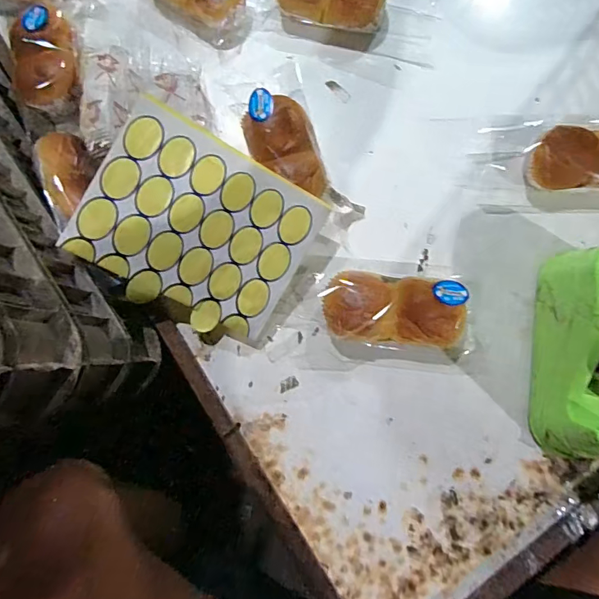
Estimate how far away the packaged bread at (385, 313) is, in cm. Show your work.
Edge pixels: (321, 305), (467, 319)
Actual size ≈ 15.4 cm
Apparent size = √((467 − 321)² + (319 − 305)²) = 147 px
Focal length ≈ 440 px
Depth = focal length × actual size ÷ apparent size = 440 × 15.4 ÷ 147 = 46.1 cm
